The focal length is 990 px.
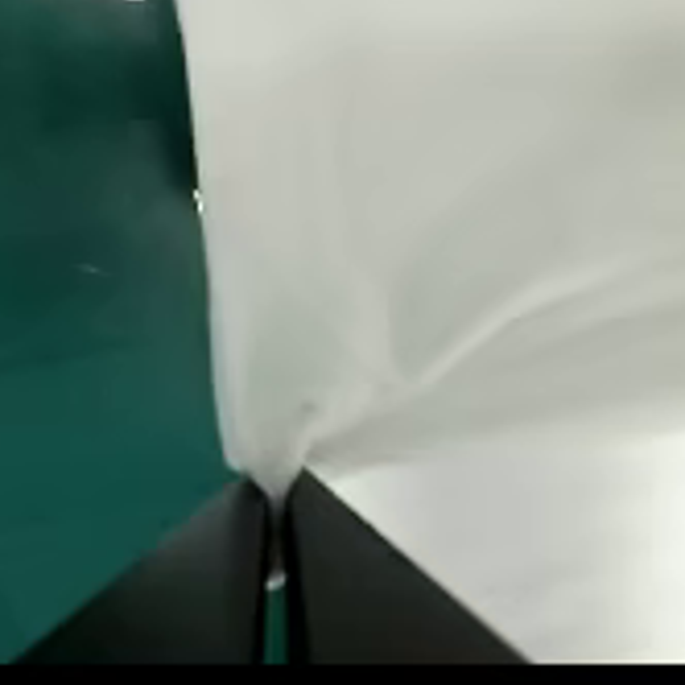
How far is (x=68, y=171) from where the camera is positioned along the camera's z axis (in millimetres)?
171

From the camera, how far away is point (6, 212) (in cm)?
17.3

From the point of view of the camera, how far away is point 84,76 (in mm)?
163

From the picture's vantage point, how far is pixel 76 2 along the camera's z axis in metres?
0.157

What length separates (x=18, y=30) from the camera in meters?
0.158

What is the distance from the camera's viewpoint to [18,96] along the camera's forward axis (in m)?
0.163

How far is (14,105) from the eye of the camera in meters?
0.164

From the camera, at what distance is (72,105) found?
16.5cm

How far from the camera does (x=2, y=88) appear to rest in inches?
6.40
